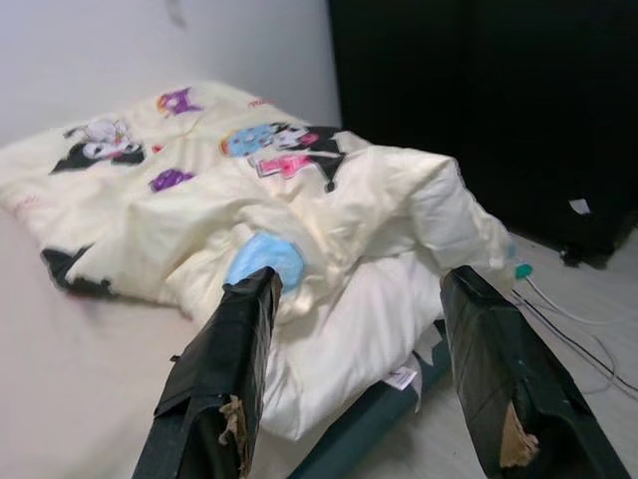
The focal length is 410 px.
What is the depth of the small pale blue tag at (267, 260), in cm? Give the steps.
True span ~ 7.8 cm
Opposite edges: (235, 256), (304, 266)
Span in pixels = sqrt((304 - 235)**2 + (266 - 256)**2) = 70 px
Depth = focal length * true span / span in pixels = 410 * 7.8 / 70 = 45.7 cm
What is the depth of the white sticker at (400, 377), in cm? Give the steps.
True span ~ 3.5 cm
Opposite edges: (392, 386), (410, 368)
Span in pixels = sqrt((410 - 392)**2 + (386 - 368)**2) = 25 px
Depth = focal length * true span / span in pixels = 410 * 3.5 / 25 = 57.4 cm
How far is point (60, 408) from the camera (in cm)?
47.0
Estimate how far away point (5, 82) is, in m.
0.861
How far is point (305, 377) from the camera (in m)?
0.446
